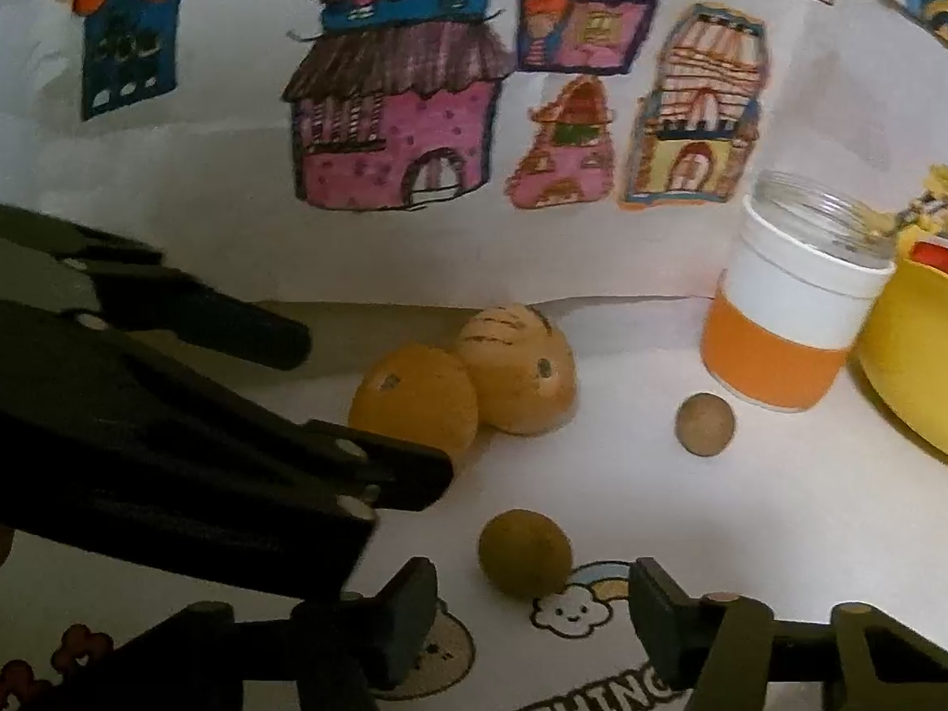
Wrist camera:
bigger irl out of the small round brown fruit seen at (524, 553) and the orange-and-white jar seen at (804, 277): the orange-and-white jar
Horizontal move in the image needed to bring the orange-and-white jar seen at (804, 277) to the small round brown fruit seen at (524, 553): left.
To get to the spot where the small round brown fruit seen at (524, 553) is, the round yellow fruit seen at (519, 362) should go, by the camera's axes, 0.002 metres to the right, 0.061 metres down and 0.043 metres back.
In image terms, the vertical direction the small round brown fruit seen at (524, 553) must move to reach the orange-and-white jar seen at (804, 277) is up.
